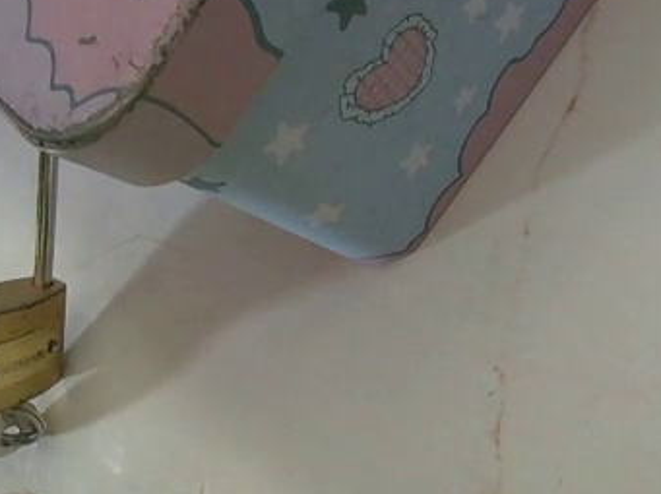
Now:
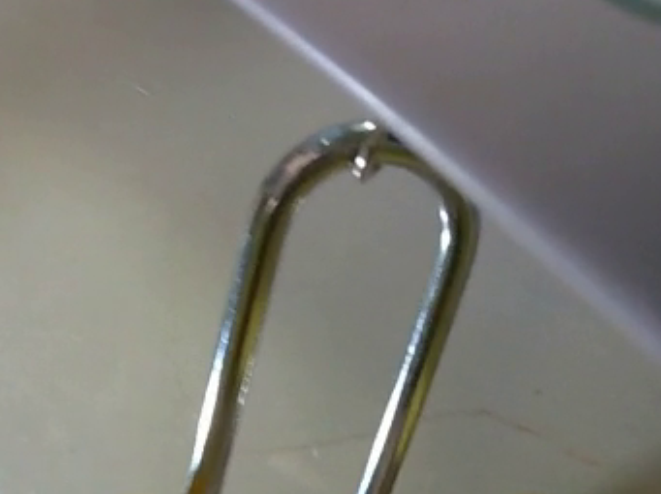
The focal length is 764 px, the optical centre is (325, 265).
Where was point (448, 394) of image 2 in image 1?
[126, 230]
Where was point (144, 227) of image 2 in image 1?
out of view
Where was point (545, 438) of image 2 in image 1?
[168, 243]
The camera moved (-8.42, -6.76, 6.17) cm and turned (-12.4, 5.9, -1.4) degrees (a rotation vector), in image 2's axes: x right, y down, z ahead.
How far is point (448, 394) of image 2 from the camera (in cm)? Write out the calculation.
Same point in image 1: (126, 230)
Lens distortion: small
Corrected for the turn = (126, 230) rotated by (12.4, -5.9, 1.4) degrees = (33, 49)
Parallax in x = 33 - 448 = -415 px
Pixels from centre = 33 - 325 = -292 px
Depth = (focal length · move right - pixels from centre · move ahead) / parallax = (764 · (-8.42) - (-292) · 6.17) / (-415) = (-6432.88 - (-1801.64)) / (-415) = -4631.24 / (-415) = 11.2 cm
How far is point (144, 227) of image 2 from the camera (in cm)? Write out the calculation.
Same point in image 1: out of view, so can't triangulate
Estimated depth ≈ 13.7 cm
